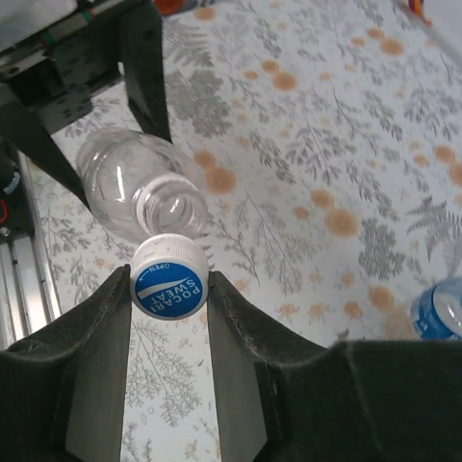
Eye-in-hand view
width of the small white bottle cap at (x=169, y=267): 2.7cm.
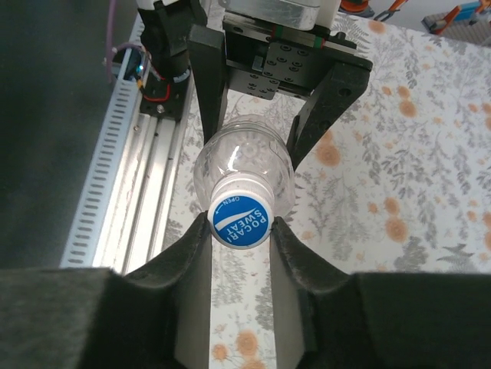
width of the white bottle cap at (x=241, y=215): 2.8cm.
